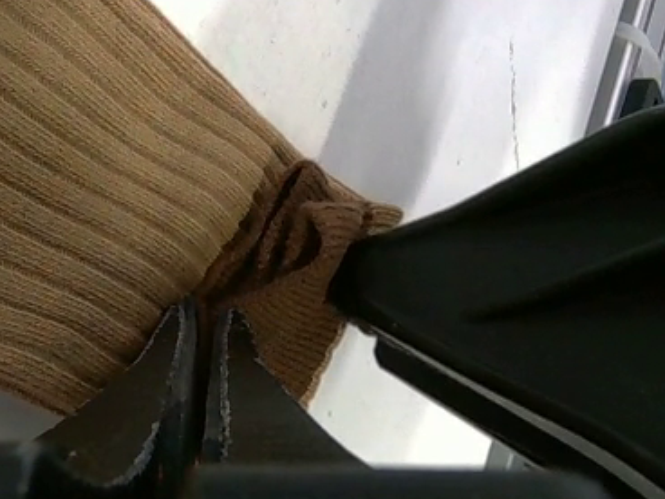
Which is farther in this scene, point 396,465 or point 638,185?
point 396,465

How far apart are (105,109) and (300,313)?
0.061 metres

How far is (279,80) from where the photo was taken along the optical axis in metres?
0.169

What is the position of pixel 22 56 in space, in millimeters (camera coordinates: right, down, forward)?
(-51, -32, 110)

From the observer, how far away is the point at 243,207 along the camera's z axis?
5.87 inches

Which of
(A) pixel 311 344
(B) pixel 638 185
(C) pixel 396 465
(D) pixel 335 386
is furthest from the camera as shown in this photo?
(C) pixel 396 465

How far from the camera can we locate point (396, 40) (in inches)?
8.17

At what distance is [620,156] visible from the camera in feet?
0.437

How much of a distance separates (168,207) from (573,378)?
0.258 feet

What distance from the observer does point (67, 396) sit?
0.125 metres

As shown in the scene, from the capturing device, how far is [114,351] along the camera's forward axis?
131mm

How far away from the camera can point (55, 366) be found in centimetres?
12.2

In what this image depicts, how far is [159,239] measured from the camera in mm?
133

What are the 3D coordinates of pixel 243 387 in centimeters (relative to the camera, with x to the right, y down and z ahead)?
(-1.3, 1.9, 9.8)

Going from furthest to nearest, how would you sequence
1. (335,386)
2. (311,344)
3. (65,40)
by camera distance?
1. (335,386)
2. (311,344)
3. (65,40)

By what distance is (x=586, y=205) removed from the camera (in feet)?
0.458

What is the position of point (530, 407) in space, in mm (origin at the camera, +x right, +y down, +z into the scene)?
(33, 27, 125)

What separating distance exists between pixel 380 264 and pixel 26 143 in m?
0.076

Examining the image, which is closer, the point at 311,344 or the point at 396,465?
the point at 311,344

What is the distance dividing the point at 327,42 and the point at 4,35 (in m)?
0.093

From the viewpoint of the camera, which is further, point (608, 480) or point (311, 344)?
point (311, 344)

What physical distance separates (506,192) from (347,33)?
0.235 feet
